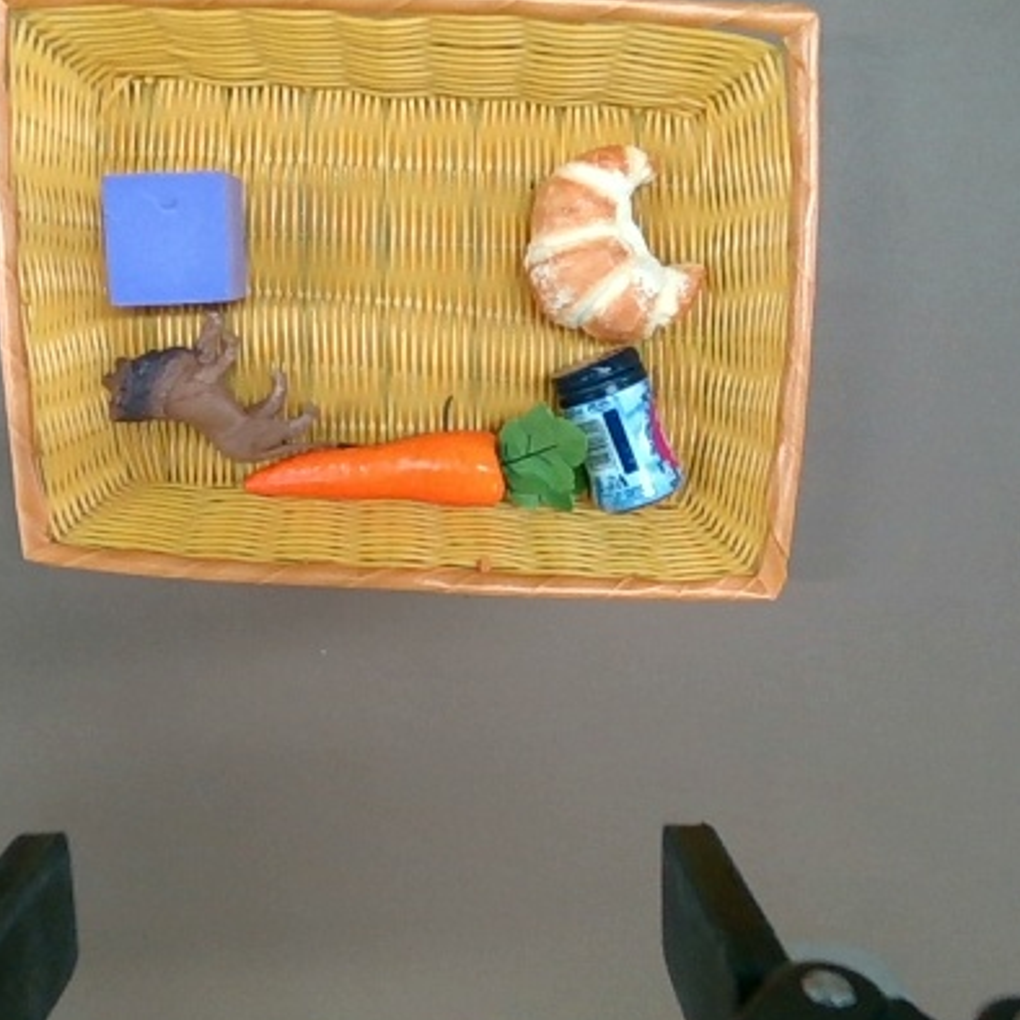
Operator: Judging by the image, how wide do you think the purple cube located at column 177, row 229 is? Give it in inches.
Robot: Just about 2.6 inches.
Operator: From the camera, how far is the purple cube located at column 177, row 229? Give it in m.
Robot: Somewhere near 0.483 metres.
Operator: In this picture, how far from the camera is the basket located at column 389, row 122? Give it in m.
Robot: Depth: 0.528 metres.
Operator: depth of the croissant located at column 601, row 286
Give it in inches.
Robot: Roughly 19.8 inches from the viewpoint.
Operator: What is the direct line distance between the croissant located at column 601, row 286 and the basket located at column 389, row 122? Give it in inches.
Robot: 5.6 inches
